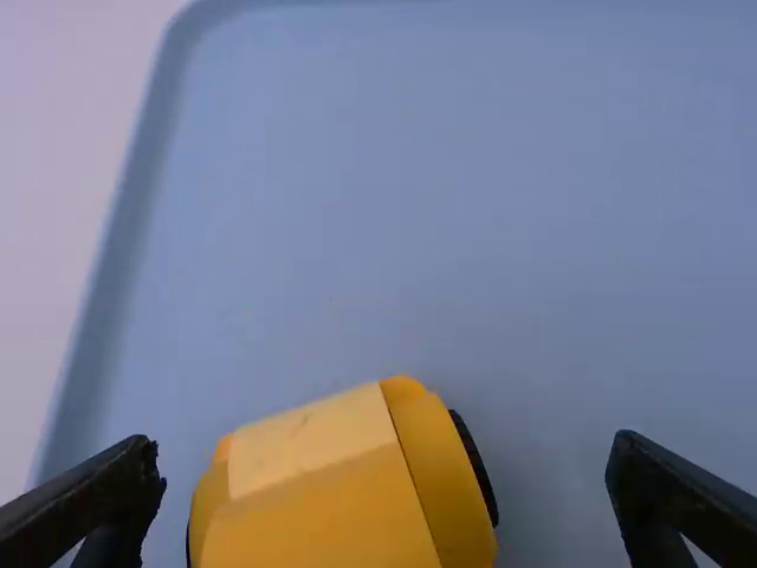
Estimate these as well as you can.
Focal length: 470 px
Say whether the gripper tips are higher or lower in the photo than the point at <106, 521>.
higher
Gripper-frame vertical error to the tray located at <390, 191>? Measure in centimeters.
3 up
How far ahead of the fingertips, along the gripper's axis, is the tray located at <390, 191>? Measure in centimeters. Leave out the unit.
8
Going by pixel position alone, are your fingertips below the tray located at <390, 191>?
yes
